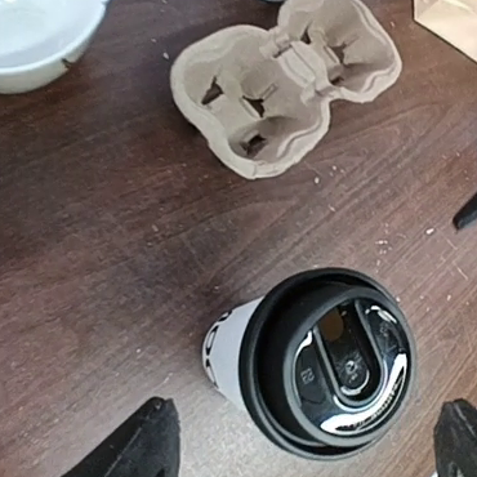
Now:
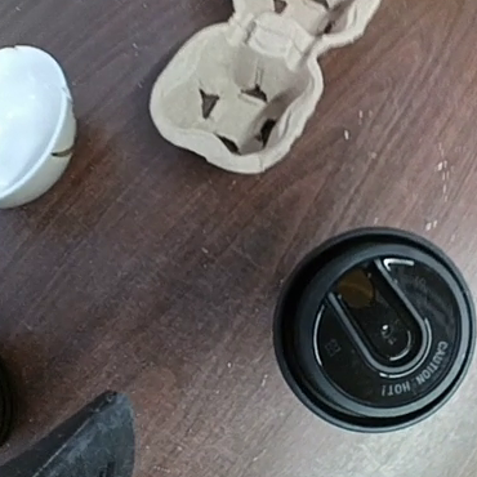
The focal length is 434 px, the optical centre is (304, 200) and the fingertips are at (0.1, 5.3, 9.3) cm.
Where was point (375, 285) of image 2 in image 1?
[347, 324]
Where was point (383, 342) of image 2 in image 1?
[346, 376]
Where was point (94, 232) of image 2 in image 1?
[49, 159]
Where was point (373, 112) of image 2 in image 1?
[344, 171]
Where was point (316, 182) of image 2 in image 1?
[277, 210]
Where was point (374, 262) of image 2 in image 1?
[354, 303]
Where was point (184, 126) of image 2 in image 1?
[197, 103]
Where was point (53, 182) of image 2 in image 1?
[36, 87]
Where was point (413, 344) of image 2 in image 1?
[368, 384]
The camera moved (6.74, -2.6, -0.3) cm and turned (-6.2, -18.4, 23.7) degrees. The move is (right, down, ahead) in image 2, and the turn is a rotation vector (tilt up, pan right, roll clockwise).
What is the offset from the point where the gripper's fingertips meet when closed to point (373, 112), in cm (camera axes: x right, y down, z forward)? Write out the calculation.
In image 1: (344, 171)
Lens distortion: small
With the camera's turn undone = (344, 171) rotated by (6.2, 18.4, -23.7) degrees = (464, 74)
Parallax in x = 464 − 373 = 91 px
Pixels from centre = 464 − 304 = 160 px
Depth = (focal length × move right − pixels from centre × move ahead) ÷ parallax = (434 × 6.74 − 160 × (-0.3)) ÷ 91 = (2925.16 − (-48)) ÷ 91 = 2973.16 ÷ 91 = 32.7 cm
Right of the camera = (x − centre x) × depth ÷ focal length = (373 − 304) × 32.7 ÷ 434 = 5.2 cm
Down from the camera = (y − centre y) × depth ÷ focal length = (112 − 200) × 32.7 ÷ 434 = -6.6 cm
From the fingertips = (right, down, depth) − fingertips = (5.2, -6.6, 32.7) − (0.1, 5.3, 9.3) = (5.1, -11.9, 23.4) cm
Is that point where the fingertips would close? no
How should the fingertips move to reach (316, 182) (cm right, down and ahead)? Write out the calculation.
In image 1: (277, 210)
Lens distortion: small
With the camera's turn undone = (277, 210) rotated by (6.2, 18.4, -23.7) degrees = (412, 144)
Parallax in x = 412 − 316 = 96 px
Pixels from centre = 412 − 304 = 108 px
Depth = (focal length × move right − pixels from centre × move ahead) ÷ parallax = (434 × 6.74 − 108 × (-0.3)) ÷ 96 = (2925.16 − (-32.4)) ÷ 96 = 2957.56 ÷ 96 = 30.8 cm
Right of the camera = (x − centre x) × depth ÷ focal length = (316 − 304) × 30.8 ÷ 434 = 0.9 cm
Down from the camera = (y − centre y) × depth ÷ focal length = (182 − 200) × 30.8 ÷ 434 = -1.3 cm
From the fingertips = (right, down, depth) − fingertips = (0.9, -1.3, 30.8) − (0.1, 5.3, 9.3) = (0.8, -6.6, 21.5) cm
Is that point where the fingertips would close? no
